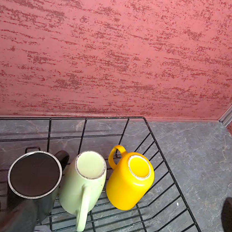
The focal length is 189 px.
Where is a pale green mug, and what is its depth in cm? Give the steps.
Position in the image: (85, 182)
Endpoints: (68, 212), (96, 152)
Apparent size = √((96 − 68)² + (212 − 152)²) = 66 px
Actual size ≈ 12.0 cm
Depth = focal length × actual size / apparent size = 189 × 12.0 / 66 = 34.4 cm
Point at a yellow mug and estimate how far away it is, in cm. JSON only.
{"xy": [130, 179], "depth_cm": 36.5}
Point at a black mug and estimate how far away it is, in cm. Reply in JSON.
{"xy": [34, 174], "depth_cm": 30.3}
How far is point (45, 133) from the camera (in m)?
0.510
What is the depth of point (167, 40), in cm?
52.9
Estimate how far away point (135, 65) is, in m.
0.551
